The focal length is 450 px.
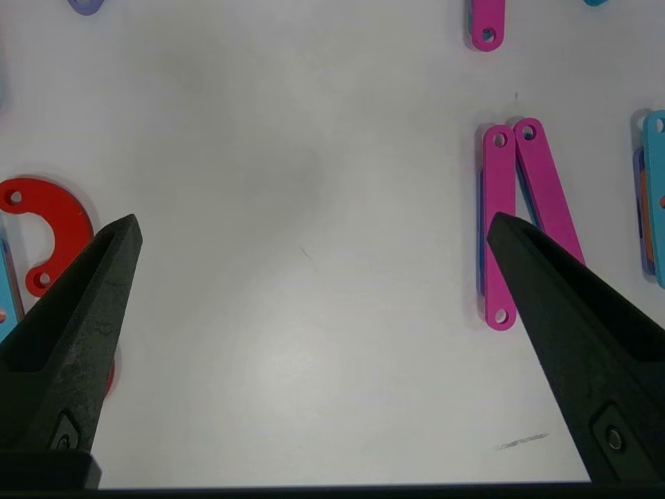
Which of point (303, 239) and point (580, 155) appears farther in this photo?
point (580, 155)

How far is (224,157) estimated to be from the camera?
26.9cm

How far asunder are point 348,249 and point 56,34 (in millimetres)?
219

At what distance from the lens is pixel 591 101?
314mm

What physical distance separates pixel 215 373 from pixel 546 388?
224mm

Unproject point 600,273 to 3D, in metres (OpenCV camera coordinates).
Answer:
(0.181, 0.016, 0.324)

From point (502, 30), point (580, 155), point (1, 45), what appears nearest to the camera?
point (1, 45)

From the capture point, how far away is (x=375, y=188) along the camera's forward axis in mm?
289

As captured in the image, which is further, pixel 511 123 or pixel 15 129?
pixel 511 123

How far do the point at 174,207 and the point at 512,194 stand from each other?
211 mm

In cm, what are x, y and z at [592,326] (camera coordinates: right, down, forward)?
(4.7, 1.4, 8.7)

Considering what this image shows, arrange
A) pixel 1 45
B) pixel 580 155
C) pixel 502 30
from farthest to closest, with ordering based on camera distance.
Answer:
pixel 580 155 > pixel 502 30 > pixel 1 45

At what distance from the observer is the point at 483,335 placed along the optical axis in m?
0.31

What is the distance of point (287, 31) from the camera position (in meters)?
0.27

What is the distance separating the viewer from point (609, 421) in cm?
8.3

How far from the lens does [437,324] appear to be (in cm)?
30.3

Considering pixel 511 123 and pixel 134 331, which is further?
pixel 511 123

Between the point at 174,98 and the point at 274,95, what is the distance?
2.41 inches

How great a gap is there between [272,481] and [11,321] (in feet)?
0.62

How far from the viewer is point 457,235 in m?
0.30

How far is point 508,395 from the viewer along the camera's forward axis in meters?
0.32

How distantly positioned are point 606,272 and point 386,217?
0.16 meters

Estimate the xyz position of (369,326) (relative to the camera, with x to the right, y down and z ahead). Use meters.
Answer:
(0.023, 0.050, 0.294)
